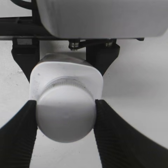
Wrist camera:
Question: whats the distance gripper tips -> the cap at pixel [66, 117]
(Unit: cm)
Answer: about 1.5 cm

